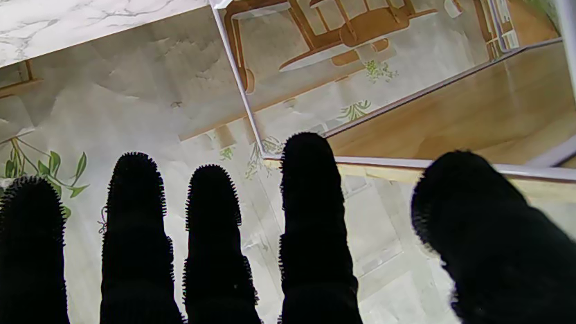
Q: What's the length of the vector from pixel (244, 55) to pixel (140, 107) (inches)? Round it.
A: 8
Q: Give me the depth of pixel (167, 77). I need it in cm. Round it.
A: 63
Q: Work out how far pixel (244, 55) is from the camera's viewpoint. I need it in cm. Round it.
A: 69
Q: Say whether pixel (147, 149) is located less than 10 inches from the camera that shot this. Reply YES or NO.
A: NO
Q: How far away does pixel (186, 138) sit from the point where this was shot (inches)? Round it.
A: 25
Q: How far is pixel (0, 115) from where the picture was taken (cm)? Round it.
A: 53
